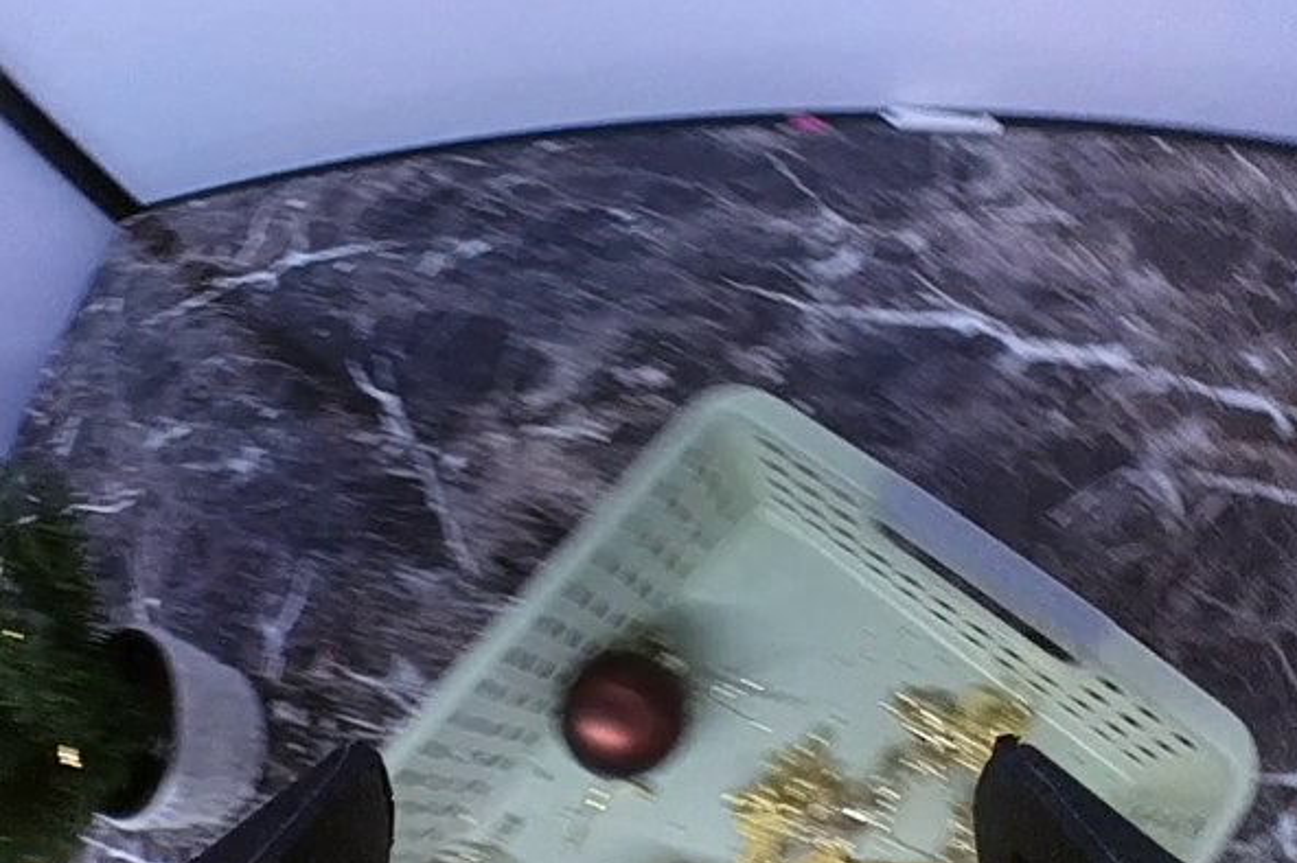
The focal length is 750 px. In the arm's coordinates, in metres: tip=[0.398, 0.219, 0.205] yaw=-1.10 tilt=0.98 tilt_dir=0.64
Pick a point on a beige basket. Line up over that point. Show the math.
Beige basket: at (800, 570)
Going straight down, the gripper lands at: (809, 797)
Gap right in the picture: about 0.001 m
Gap up in the picture: about 0.090 m
Picture right, in the arm's axes = (cos(yaw), sin(yaw)) = (cos(-1.10), sin(-1.10)) = (0.454, -0.891)
Picture up, in the arm's axes = (-sin(yaw), cos(yaw)) = (0.891, 0.454)
Move = gap right * picture right + gap up * picture up = 0.001 * (0.454, -0.891) + 0.090 * (0.891, 0.454) = (0.081, 0.040) m
Target = tip + move = (0.398, 0.219) + (0.081, 0.040) = (0.479, 0.259) m
Distance to move = sqrt(0.081^2 + 0.040^2) = 0.090 m
Lined up before moving (within 0.02 m)? 0.090 >= 0.02, so no
